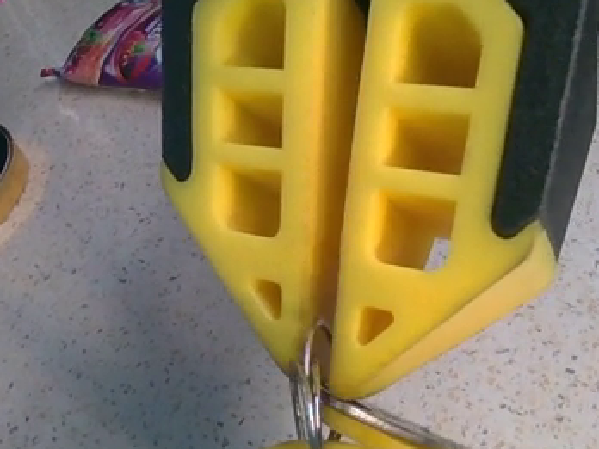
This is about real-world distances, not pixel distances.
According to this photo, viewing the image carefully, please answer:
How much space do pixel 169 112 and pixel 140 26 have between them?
463 millimetres

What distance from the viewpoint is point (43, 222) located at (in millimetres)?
442

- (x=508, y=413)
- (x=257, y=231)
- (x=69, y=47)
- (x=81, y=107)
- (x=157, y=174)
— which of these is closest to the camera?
(x=257, y=231)

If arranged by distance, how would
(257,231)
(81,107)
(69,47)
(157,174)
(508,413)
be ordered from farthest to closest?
(69,47)
(81,107)
(157,174)
(508,413)
(257,231)

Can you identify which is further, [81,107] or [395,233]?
[81,107]

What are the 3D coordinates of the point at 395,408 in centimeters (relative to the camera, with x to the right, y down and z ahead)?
(4.2, 8.2, 29.4)

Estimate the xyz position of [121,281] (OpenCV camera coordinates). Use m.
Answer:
(-0.103, 0.033, 0.389)

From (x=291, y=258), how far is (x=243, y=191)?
0.015m

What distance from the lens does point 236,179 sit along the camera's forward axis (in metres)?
0.102

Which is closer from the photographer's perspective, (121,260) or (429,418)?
(429,418)

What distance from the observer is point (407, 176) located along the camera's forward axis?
8.7cm

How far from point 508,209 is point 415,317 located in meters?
0.019

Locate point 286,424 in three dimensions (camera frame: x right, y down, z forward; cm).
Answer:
(-0.6, 9.1, 30.2)

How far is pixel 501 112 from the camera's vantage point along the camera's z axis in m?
0.080

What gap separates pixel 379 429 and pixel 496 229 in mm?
34

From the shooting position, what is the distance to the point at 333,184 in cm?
9.9

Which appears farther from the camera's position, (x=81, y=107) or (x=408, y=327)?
(x=81, y=107)

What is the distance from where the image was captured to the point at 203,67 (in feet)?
0.324

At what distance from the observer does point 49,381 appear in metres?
0.350

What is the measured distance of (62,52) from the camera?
1.987 feet

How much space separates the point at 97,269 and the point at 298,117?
0.332 meters

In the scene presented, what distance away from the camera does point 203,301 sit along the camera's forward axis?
1.195 feet

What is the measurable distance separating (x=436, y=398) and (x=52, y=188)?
306 millimetres
